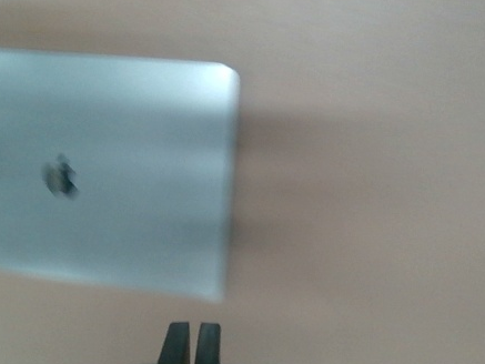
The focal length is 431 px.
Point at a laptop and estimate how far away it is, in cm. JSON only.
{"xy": [73, 181], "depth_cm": 39.0}
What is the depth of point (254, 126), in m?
0.36
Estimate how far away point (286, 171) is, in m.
0.37
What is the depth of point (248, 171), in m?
0.37
